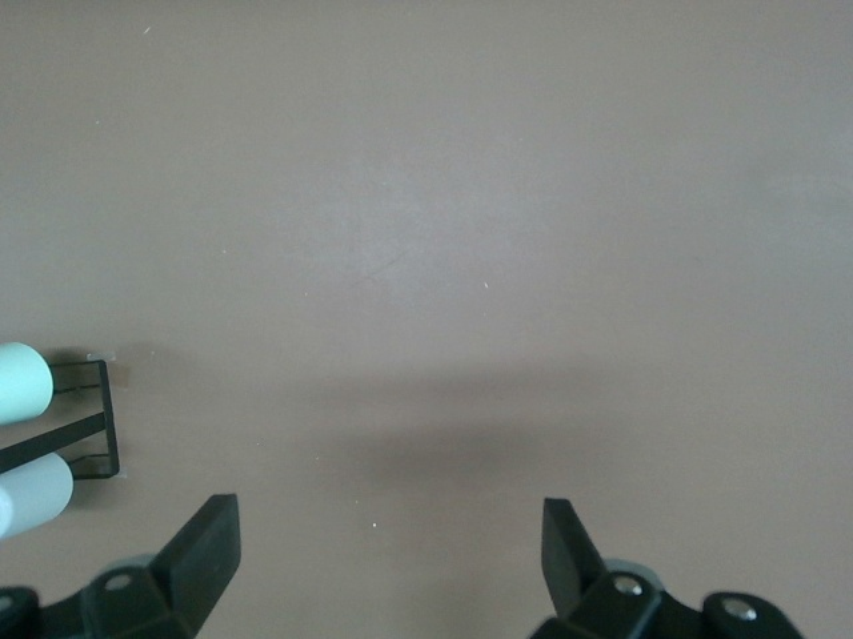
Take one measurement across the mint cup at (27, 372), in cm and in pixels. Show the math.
Actual size ≈ 6.9 cm
Edge pixels: (27, 345), (27, 420)
Apparent size = 420 − 345 = 75 px
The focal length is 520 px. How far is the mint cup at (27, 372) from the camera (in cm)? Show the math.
Depth = focal length × actual size / apparent size = 520 × 6.9 / 75 = 47.8 cm
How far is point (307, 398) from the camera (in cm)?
57.0
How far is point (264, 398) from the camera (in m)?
0.570
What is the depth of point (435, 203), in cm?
55.6
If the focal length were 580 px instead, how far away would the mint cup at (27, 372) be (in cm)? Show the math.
Depth = focal length × actual size / apparent size = 580 × 6.9 / 75 = 53.4 cm
